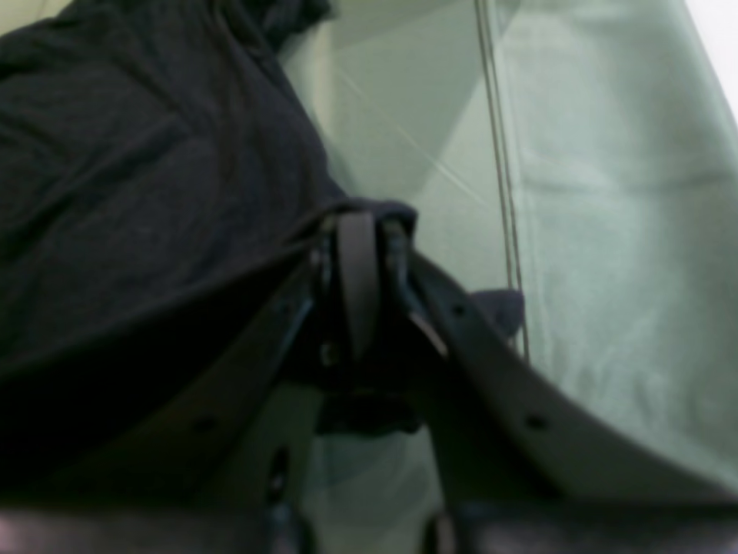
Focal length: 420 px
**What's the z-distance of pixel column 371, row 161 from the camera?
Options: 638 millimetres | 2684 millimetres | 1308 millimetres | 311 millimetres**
311 millimetres

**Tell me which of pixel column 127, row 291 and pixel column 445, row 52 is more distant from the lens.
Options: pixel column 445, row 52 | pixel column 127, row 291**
pixel column 445, row 52

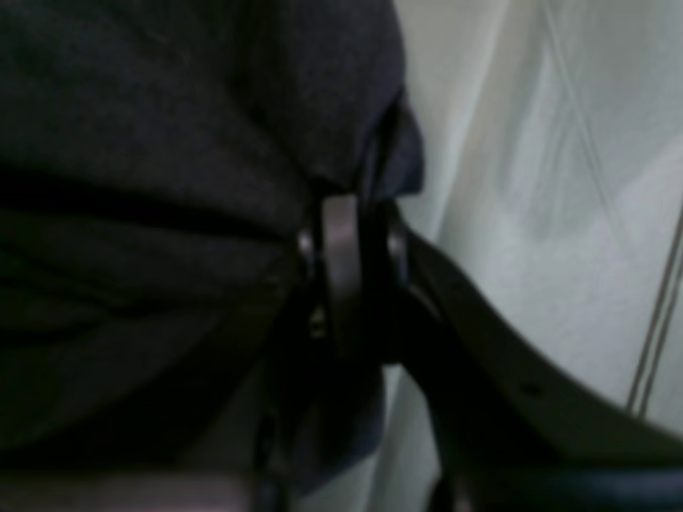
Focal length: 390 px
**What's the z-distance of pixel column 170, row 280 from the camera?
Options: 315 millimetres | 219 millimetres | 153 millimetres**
153 millimetres

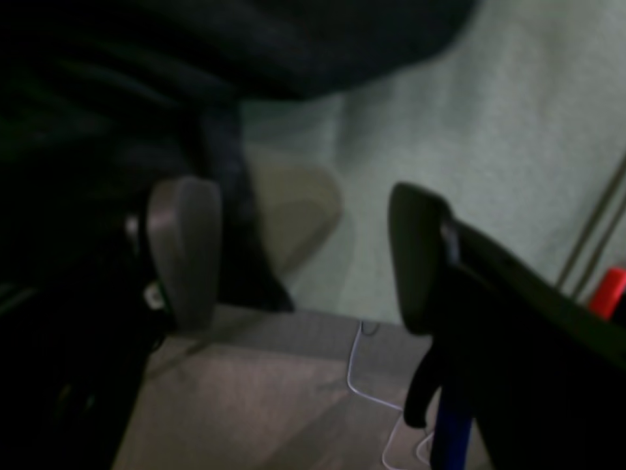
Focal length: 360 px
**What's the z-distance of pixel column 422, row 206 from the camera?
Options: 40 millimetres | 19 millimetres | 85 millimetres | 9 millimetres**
85 millimetres

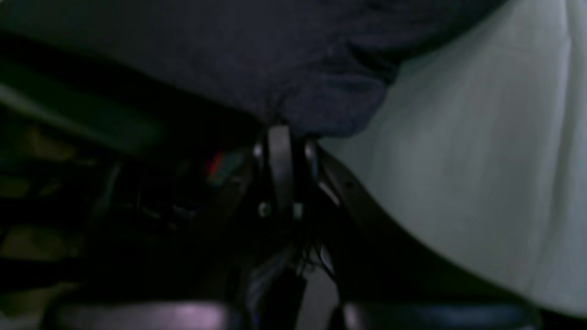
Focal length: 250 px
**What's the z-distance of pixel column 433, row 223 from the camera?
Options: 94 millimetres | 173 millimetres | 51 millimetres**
173 millimetres

